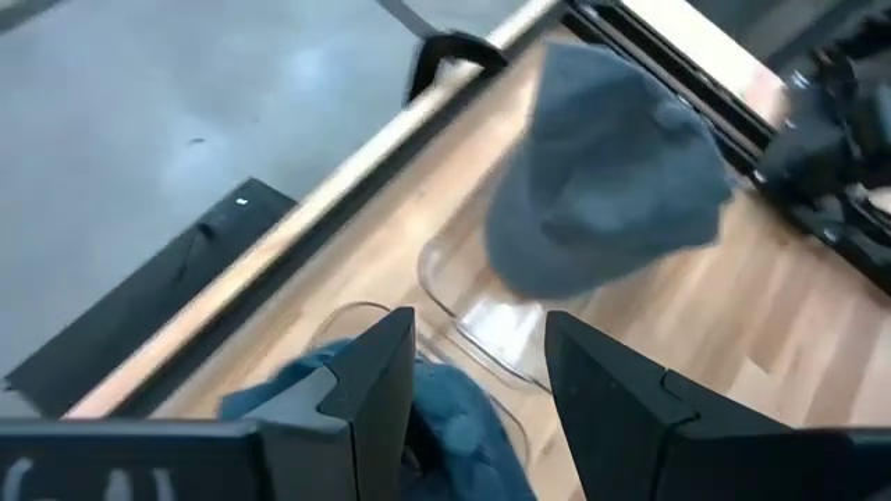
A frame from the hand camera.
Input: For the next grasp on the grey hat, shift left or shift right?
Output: Right.
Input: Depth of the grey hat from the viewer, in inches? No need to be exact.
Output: 13 inches.
